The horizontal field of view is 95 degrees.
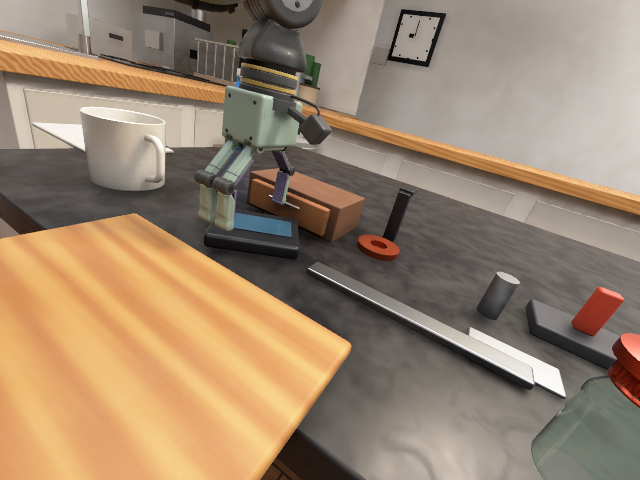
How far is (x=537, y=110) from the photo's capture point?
2.574m

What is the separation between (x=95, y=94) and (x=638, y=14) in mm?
3517

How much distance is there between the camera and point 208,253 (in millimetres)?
352

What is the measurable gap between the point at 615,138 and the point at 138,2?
452.2 centimetres

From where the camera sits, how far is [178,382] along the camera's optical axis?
0.186 metres

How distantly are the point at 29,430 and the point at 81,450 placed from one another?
0.030 metres

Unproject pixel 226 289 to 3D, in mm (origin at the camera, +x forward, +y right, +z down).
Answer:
(278, -89, 47)

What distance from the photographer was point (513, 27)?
8.221 ft

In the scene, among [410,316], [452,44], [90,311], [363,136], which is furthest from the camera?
[452,44]

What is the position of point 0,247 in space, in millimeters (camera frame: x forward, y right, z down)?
(260, -286, 7)

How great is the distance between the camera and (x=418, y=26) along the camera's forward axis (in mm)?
2821

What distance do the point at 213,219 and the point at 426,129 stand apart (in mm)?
3198

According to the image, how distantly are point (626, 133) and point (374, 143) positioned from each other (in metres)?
2.321

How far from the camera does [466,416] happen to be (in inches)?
9.00

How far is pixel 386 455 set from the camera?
0.189m

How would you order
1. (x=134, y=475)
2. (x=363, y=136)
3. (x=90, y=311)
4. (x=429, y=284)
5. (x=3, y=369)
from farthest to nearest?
(x=363, y=136)
(x=429, y=284)
(x=90, y=311)
(x=3, y=369)
(x=134, y=475)

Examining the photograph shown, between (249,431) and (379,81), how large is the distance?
3578 mm

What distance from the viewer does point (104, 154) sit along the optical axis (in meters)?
0.420

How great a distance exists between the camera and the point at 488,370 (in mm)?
280

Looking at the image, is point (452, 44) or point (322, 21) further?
point (452, 44)

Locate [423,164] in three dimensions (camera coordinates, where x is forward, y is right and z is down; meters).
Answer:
(1.485, 0.528, -0.385)

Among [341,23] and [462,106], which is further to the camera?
[462,106]
